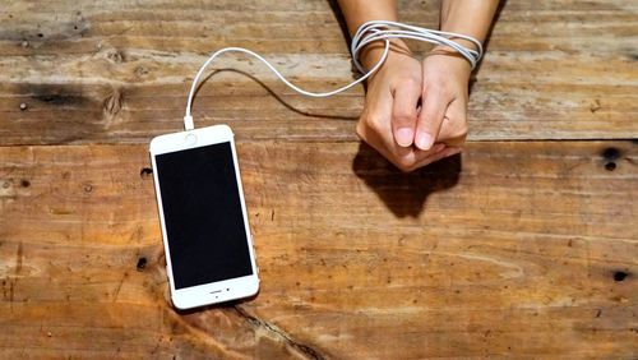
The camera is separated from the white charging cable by 42.0 inches.
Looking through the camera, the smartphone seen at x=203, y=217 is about 41.6 inches away.
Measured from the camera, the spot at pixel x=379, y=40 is 41.8 inches away.
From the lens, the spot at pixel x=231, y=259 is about 41.4 inches away.
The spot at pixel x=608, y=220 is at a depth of 41.9 inches.
